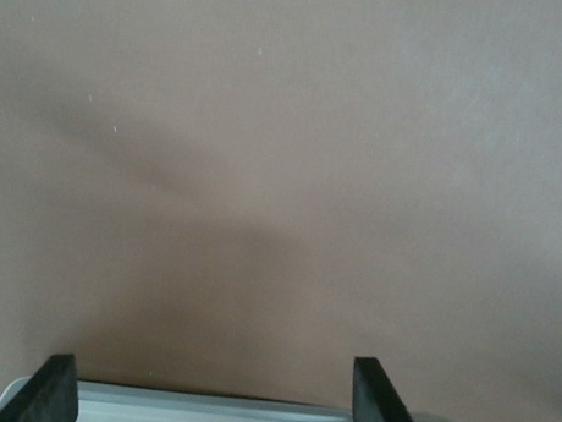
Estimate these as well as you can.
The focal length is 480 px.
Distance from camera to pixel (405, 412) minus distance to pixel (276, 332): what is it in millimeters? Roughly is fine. -252
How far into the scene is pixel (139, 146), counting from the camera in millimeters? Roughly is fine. 316
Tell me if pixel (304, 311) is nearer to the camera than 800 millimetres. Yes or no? Yes.
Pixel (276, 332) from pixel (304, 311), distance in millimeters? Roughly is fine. 28
